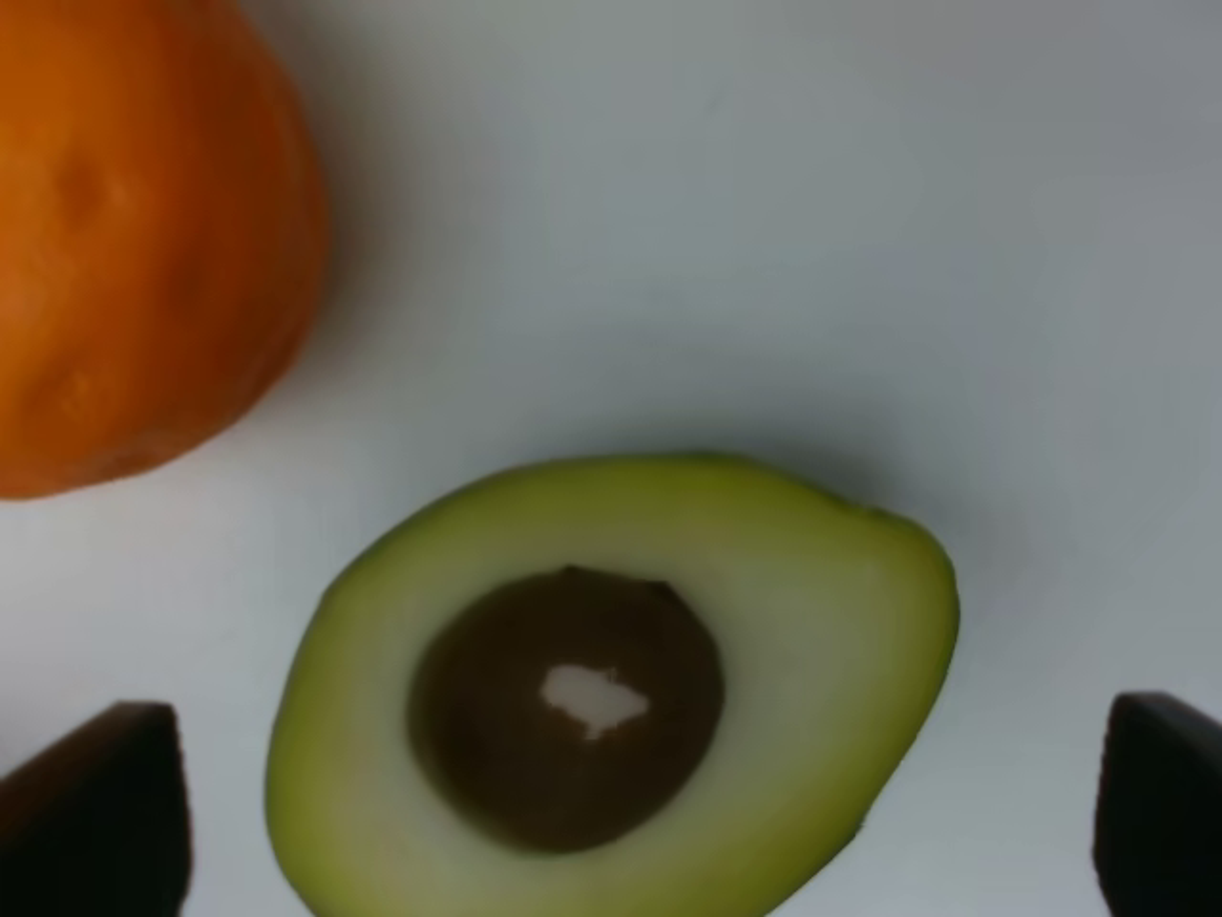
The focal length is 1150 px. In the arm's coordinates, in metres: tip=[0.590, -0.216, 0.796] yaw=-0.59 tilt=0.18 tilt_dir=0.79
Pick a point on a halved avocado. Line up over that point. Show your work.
Halved avocado: at (615, 690)
Going straight down, the gripper lands at: (642, 681)
Gap right in the image ≈ -0.004 m
Gap up in the image ≈ -0.001 m
Image right, in the arm's axes = (cos(yaw), sin(yaw)) = (cos(-0.59), sin(-0.59)) = (0.831, -0.556)
Image up, in the arm's axes = (-sin(yaw), cos(yaw)) = (0.556, 0.831)
Move = gap right × image right + gap up × image up = -0.004 × (0.831, -0.556) + (-0.001) × (0.556, 0.831) = (-0.004, 0.001) m
Target = tip + move = (0.590, -0.216) + (-0.004, 0.001) = (0.586, -0.215) m
Distance to move = √((-0.004)² + 0.001²) = 0.004 m
Lined up to begin with (within 0.02 m)? 0.004 < 0.02, so yes
